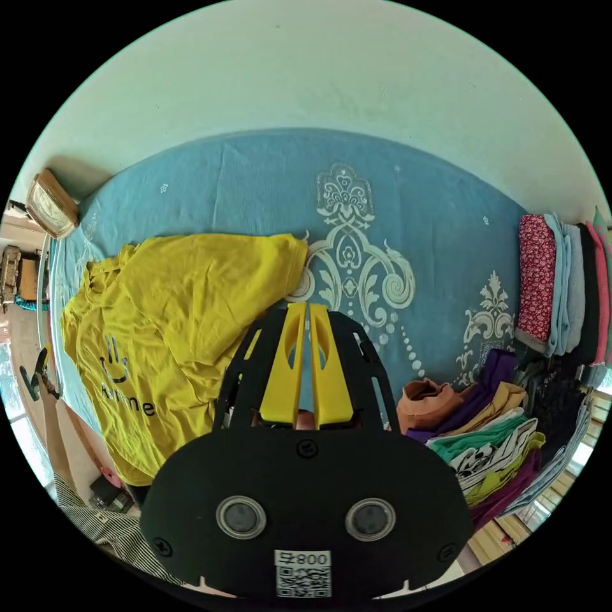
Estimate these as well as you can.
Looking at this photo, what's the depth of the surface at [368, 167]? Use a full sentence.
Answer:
The camera sees the surface at [368, 167] at a depth of 32.0 cm.
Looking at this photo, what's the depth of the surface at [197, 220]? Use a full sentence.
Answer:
The camera sees the surface at [197, 220] at a depth of 31.6 cm.
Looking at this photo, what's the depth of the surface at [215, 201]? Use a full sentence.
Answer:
The camera sees the surface at [215, 201] at a depth of 31.5 cm.
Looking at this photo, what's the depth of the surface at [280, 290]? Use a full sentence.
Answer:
The camera sees the surface at [280, 290] at a depth of 32.2 cm.
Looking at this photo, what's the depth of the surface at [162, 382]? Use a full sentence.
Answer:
The camera sees the surface at [162, 382] at a depth of 32.0 cm.
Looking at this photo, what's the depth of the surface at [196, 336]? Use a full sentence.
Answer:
The camera sees the surface at [196, 336] at a depth of 32.3 cm.
